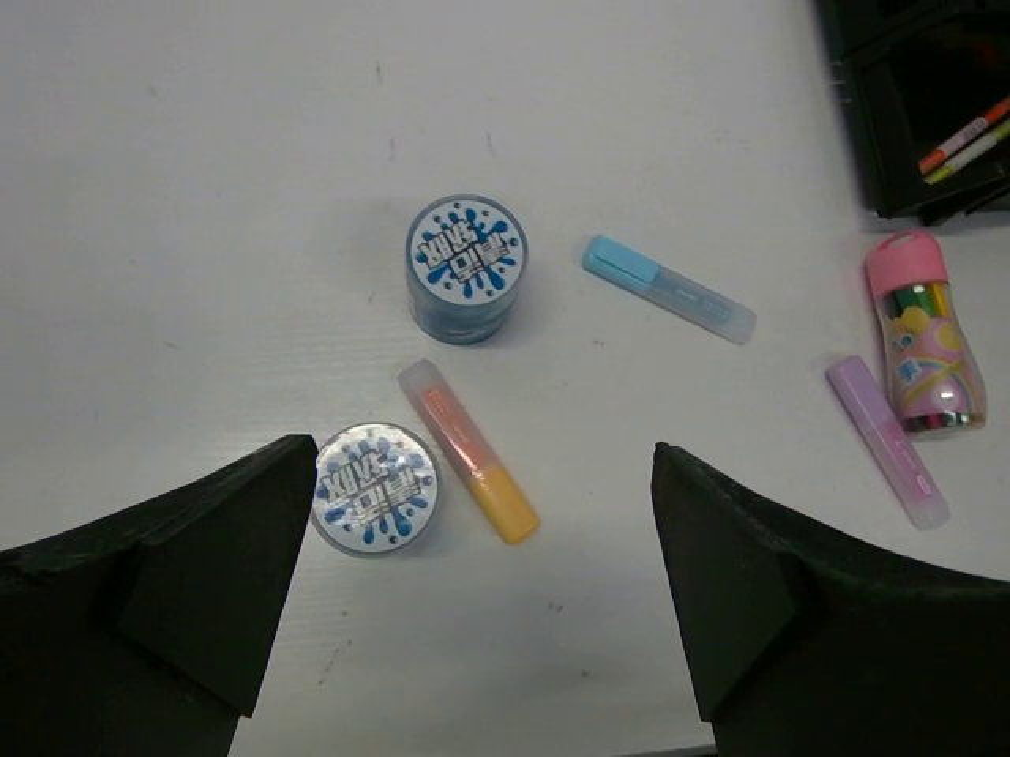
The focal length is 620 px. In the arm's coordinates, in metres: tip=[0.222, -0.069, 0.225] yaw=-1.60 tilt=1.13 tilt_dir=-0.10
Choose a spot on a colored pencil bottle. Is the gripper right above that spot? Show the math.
Colored pencil bottle: pixel (922, 331)
Where the gripper would land: (441, 500)
Offset right in the picture ~ 0.291 m
Offset up in the picture ~ 0.105 m
Picture right, in the arm's axes = (cos(yaw), sin(yaw)) = (cos(-1.60), sin(-1.60)) = (-0.029, -1.000)
Picture up, in the arm's axes = (-sin(yaw), cos(yaw)) = (1.000, -0.029)
Move = offset right * picture right + offset up * picture up = 0.291 * (-0.029, -1.000) + 0.105 * (1.000, -0.029) = (0.097, -0.294) m
Target = tip + move = (0.222, -0.069) + (0.097, -0.294) = (0.319, -0.363) m
Length of the move = sqrt(0.097**2 + (-0.294)**2) = 0.310 m
Lined up (within 0.02 m)? 0.310 >= 0.02, so no
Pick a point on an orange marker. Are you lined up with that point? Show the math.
Orange marker: pixel (469, 450)
Where the gripper would land: (441, 500)
Offset right in the picture ~ 0.014 m
Offset up in the picture ~ 0.027 m
Picture right, in the arm's axes = (cos(yaw), sin(yaw)) = (cos(-1.60), sin(-1.60)) = (-0.029, -1.000)
Picture up, in the arm's axes = (-sin(yaw), cos(yaw)) = (1.000, -0.029)
Move = offset right * picture right + offset up * picture up = 0.014 * (-0.029, -1.000) + 0.027 * (1.000, -0.029) = (0.027, -0.015) m
Target = tip + move = (0.222, -0.069) + (0.027, -0.015) = (0.249, -0.084) m
Length of the move = sqrt(0.027**2 + (-0.015)**2) = 0.031 m
Lined up (within 0.02 m)? 0.031 >= 0.02, so no
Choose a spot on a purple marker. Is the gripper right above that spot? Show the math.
Purple marker: pixel (889, 439)
Where the gripper would land: (441, 500)
Offset right in the picture ~ 0.278 m
Offset up in the picture ~ 0.041 m
Picture right, in the arm's axes = (cos(yaw), sin(yaw)) = (cos(-1.60), sin(-1.60)) = (-0.029, -1.000)
Picture up, in the arm's axes = (-sin(yaw), cos(yaw)) = (1.000, -0.029)
Move = offset right * picture right + offset up * picture up = 0.278 * (-0.029, -1.000) + 0.041 * (1.000, -0.029) = (0.033, -0.279) m
Target = tip + move = (0.222, -0.069) + (0.033, -0.279) = (0.255, -0.348) m
Length of the move = sqrt(0.033**2 + (-0.279)**2) = 0.281 m
Lined up (within 0.02 m)? 0.281 >= 0.02, so no
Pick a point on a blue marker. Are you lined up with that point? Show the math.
Blue marker: pixel (668, 287)
Where the gripper would land: (441, 500)
Offset right in the picture ~ 0.137 m
Offset up in the picture ~ 0.133 m
Picture right, in the arm's axes = (cos(yaw), sin(yaw)) = (cos(-1.60), sin(-1.60)) = (-0.029, -1.000)
Picture up, in the arm's axes = (-sin(yaw), cos(yaw)) = (1.000, -0.029)
Move = offset right * picture right + offset up * picture up = 0.137 * (-0.029, -1.000) + 0.133 * (1.000, -0.029) = (0.129, -0.141) m
Target = tip + move = (0.222, -0.069) + (0.129, -0.141) = (0.351, -0.210) m
Length of the move = sqrt(0.129**2 + (-0.141)**2) = 0.191 m
Lined up (within 0.02 m)? 0.191 >= 0.02, so no
